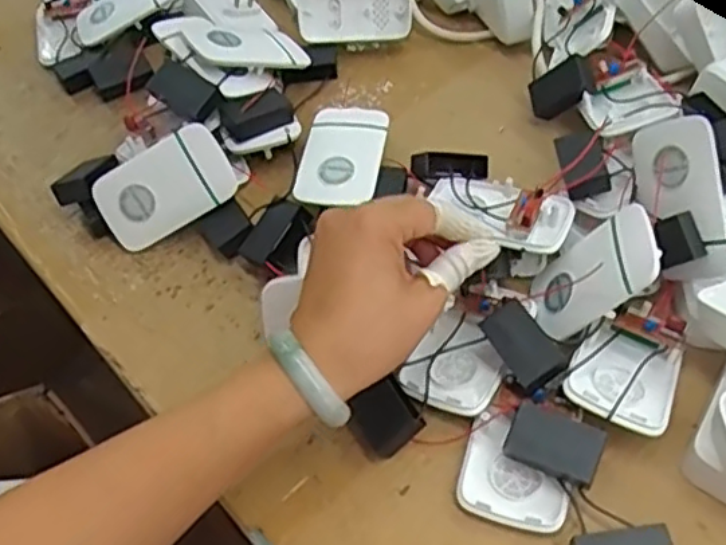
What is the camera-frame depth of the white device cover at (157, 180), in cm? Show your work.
Edges: (105, 222), (225, 152)
Physical size across the line of sight ≈ 9.8 cm
Size in the image = √((225 - 105)² + (222 - 152)²) = 139 px
Focal length ≈ 760 px
Depth = focal length × physical size / size in the image = 760 × 9.8 / 139 = 53.6 cm
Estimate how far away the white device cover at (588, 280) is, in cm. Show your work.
Edges: (535, 320), (654, 232)
Physical size across the line of sight ≈ 8.7 cm
Size in the image = √((654 - 535)² + (320 - 232)²) = 148 px
Depth = focal length × physical size / size in the image = 760 × 8.7 / 148 = 44.7 cm
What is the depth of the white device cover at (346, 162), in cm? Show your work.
Edges: (352, 107), (330, 206)
Physical size across the line of sight ≈ 7.4 cm
Size in the image = √((352 - 330)² + (206 - 107)²) = 101 px
Depth = focal length × physical size / size in the image = 760 × 7.4 / 101 = 55.7 cm
